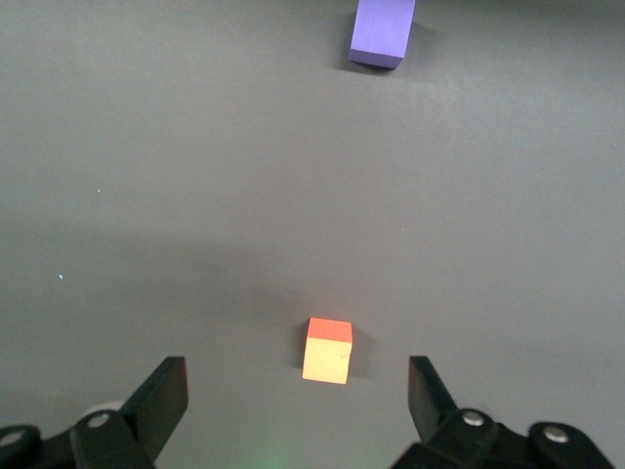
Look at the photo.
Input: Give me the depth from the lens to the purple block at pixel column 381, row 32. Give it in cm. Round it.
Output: 41cm
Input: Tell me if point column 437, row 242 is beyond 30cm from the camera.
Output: Yes
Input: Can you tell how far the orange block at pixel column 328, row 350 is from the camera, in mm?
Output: 498mm
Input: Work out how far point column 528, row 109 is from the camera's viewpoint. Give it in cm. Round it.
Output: 47cm
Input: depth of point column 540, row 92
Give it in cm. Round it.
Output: 47cm
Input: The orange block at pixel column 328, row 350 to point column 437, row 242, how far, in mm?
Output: 207mm
